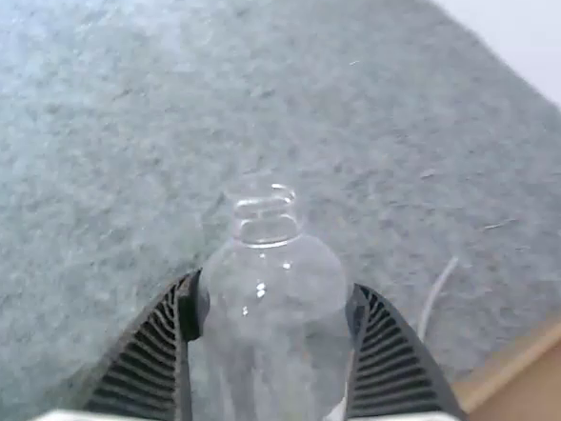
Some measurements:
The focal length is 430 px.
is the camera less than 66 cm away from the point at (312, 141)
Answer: yes
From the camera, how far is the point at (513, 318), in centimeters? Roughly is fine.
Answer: about 28 cm
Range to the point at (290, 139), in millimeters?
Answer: about 333 mm
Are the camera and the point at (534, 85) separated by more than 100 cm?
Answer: no
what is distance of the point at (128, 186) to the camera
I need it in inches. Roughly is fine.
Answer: about 11 in
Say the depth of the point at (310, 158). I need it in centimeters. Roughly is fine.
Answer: about 33 cm
